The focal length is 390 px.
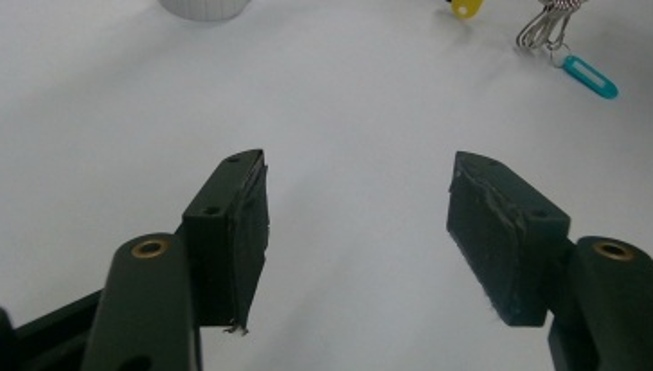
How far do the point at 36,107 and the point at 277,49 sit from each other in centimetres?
13.6

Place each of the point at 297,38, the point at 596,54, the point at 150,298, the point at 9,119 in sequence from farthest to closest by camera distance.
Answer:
the point at 596,54, the point at 297,38, the point at 9,119, the point at 150,298

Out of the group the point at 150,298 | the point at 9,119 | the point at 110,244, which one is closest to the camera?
the point at 150,298

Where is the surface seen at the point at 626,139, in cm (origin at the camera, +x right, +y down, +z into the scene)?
(21.5, -3.3, 27.3)

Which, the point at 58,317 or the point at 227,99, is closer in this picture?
the point at 58,317

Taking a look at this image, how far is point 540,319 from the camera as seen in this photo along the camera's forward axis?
81 mm

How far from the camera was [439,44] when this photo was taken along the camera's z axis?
0.290 metres

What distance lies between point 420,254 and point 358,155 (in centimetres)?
6.4

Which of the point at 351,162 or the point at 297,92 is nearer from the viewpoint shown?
the point at 351,162

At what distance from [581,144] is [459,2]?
0.139 meters

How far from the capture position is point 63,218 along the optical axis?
0.562 ft

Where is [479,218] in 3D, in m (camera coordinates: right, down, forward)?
(0.037, 0.008, 0.093)

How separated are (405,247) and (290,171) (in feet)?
0.231

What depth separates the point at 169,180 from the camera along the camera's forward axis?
0.623 feet

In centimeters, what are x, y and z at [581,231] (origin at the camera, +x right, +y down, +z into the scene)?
(14.7, 2.6, 22.0)

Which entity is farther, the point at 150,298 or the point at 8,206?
the point at 8,206

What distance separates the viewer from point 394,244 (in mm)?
193

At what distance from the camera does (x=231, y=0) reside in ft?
0.834

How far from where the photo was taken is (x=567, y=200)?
0.231 metres

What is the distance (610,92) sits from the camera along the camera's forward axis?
0.970 feet

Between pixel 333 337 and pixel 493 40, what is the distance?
0.264 metres

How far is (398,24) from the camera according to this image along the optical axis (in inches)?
11.53

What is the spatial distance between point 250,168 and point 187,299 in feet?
0.129
